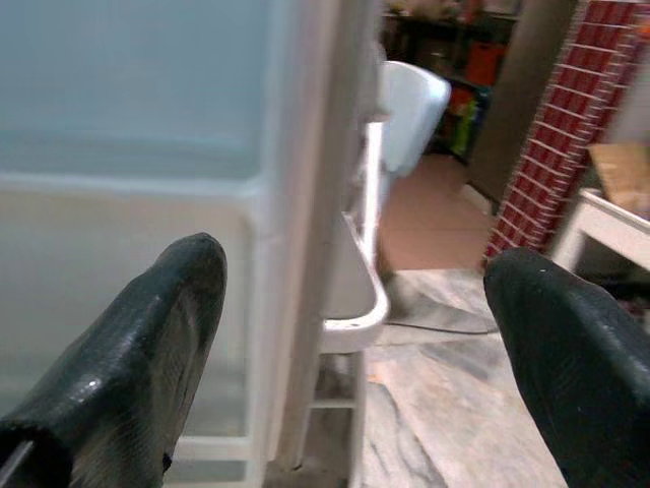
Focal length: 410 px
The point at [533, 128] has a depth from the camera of 45.5 inches.
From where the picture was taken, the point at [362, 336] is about 19.2 inches away.
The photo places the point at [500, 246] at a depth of 51.0 inches.
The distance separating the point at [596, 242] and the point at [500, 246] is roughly 10.6 inches.
